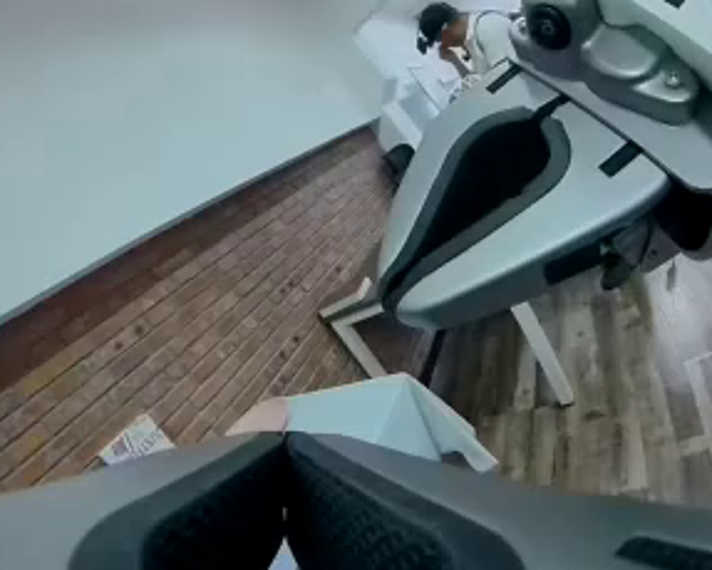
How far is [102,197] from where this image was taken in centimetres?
94.9

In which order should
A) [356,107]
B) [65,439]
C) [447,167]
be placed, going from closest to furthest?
[447,167]
[65,439]
[356,107]

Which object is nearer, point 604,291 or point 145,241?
point 145,241

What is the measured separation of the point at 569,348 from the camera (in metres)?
1.732

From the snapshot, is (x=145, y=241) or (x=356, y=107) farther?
(x=356, y=107)

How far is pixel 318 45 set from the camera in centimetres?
267.8

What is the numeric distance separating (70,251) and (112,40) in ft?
3.388

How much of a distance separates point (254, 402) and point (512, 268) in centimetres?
130.0

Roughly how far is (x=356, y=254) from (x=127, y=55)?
5.049ft

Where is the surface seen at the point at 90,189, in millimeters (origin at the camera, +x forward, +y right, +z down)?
(924, -798, -280)

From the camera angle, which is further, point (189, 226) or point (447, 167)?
point (189, 226)

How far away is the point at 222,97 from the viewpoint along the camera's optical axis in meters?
1.543

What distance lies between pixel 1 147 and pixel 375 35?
355.3 centimetres

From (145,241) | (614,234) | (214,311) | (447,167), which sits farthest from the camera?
(214,311)

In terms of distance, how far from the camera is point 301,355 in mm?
1533

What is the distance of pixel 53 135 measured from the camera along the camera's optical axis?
86.8cm

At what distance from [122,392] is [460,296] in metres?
1.123

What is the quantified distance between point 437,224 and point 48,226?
1083 mm

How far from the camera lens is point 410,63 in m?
3.762

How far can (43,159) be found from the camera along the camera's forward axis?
825 millimetres

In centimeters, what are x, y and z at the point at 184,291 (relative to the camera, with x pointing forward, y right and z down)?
(122.6, -60.0, 3.1)

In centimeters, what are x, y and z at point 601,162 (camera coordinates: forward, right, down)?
(11.2, 8.3, -3.8)

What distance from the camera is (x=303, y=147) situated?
1.897 meters
